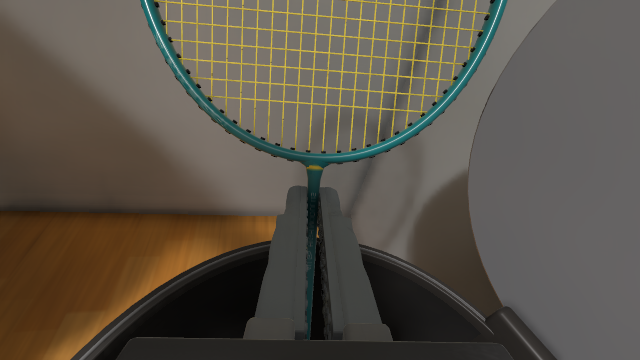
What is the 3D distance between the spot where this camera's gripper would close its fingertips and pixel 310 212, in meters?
0.015

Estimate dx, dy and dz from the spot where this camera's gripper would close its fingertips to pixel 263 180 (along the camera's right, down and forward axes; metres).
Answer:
(-0.115, -0.011, 0.403)

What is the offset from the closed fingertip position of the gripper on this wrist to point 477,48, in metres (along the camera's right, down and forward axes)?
(0.091, -0.083, -0.021)

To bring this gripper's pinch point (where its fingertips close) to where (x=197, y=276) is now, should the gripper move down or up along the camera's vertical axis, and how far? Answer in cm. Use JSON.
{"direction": "down", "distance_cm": 4.1}

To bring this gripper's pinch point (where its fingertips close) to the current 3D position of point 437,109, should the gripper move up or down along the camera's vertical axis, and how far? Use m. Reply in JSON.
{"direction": "up", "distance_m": 0.051}

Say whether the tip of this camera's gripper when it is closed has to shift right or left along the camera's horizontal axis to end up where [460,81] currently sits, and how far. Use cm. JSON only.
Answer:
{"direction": "right", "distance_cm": 8.2}

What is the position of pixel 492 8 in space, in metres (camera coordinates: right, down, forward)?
(0.093, -0.093, 0.145)

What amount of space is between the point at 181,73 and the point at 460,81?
149 millimetres

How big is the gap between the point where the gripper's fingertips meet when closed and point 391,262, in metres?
0.071

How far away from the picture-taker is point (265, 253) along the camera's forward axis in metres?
0.168

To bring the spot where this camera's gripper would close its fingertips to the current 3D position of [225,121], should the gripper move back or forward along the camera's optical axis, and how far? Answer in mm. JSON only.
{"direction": "back", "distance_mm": 24}

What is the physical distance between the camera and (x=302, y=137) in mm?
518

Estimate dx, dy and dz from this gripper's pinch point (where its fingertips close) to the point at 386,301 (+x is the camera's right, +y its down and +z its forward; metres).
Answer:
(0.056, 0.082, 0.039)

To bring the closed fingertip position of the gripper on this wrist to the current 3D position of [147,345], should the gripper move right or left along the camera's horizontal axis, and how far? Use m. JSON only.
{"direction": "left", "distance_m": 0.030}

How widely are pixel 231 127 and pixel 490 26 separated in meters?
0.149

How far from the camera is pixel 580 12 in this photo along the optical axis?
0.126 metres

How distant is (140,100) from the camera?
423mm

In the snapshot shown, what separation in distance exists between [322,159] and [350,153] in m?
0.016

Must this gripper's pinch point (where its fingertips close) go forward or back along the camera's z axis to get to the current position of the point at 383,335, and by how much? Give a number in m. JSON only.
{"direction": "back", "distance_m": 0.098}

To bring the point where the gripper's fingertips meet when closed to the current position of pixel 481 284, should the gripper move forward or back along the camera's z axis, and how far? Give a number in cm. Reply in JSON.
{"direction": "forward", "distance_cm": 13.8}
